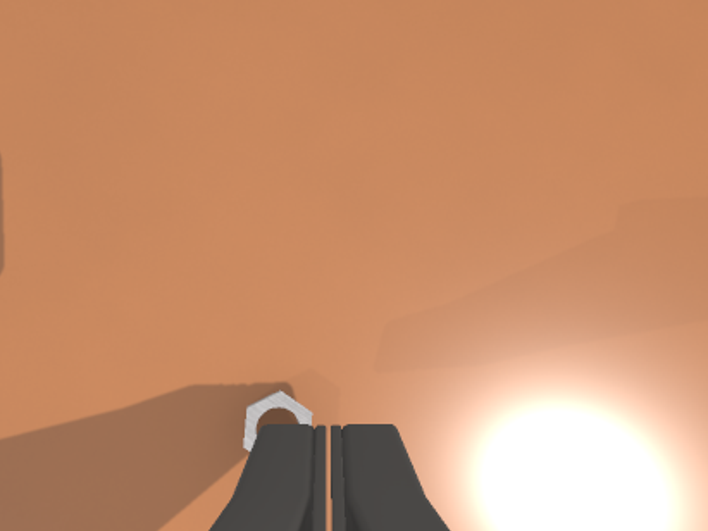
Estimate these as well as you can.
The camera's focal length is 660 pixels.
Question: Could you tell me how far apart the nut at x=266, y=404 and pixel x=503, y=468 really are?
Answer: Approximately 0.052 meters

Question: In this picture, how far from the camera is the nut at x=266, y=404?
Answer: Approximately 0.127 meters

Question: How far is pixel x=529, y=443 from me, looking through this camera?
Answer: Approximately 0.140 meters

Question: how far away is pixel x=161, y=128 from pixel x=176, y=0
Answer: Approximately 0.029 meters

